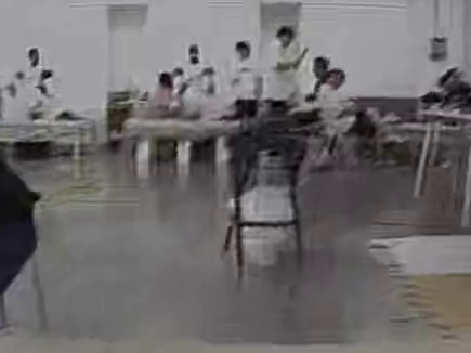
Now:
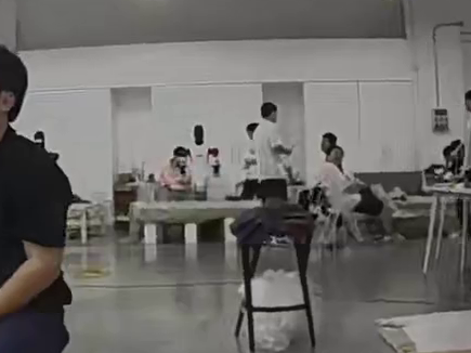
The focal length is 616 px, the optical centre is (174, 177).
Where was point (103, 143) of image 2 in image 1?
[98, 60]
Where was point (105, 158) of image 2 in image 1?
[100, 76]
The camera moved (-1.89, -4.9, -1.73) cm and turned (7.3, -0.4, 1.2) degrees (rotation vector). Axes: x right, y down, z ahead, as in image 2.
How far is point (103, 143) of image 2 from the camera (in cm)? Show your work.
Match in image 1: (98, 60)
Lens distortion: small
Without the rotation = (98, 60) rotated by (-7.3, 0.4, -1.2) degrees = (102, 141)
Disparity in y = 141 − 143 = -2 px, too small to triangulate
Depth by eye ≈ 813.1 cm
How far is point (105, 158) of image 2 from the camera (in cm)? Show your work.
Match in image 1: (100, 76)
Lens distortion: small
Without the rotation = (100, 76) rotated by (-7.3, 0.4, -1.2) degrees = (104, 157)
Disparity in x = 104 − 105 = -1 px, too small to triangulate
Depth by eye ≈ 810.6 cm
